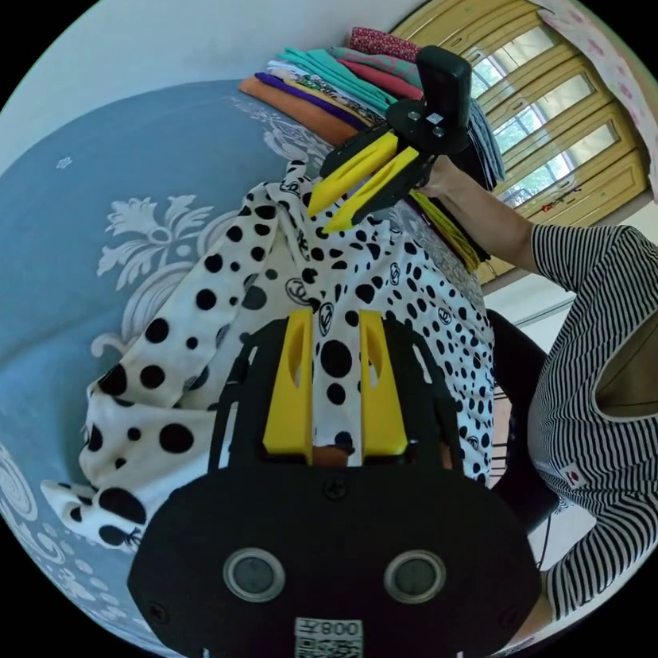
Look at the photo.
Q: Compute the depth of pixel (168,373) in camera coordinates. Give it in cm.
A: Maybe 15.9 cm.
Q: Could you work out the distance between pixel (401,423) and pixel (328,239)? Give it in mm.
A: They're about 296 mm apart.
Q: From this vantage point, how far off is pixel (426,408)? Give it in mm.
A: It's roughly 73 mm from the lens.
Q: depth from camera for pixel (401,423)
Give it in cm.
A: 6.9 cm or so.
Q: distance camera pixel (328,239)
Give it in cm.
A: The depth is 31.4 cm.
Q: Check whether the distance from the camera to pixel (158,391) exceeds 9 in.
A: No
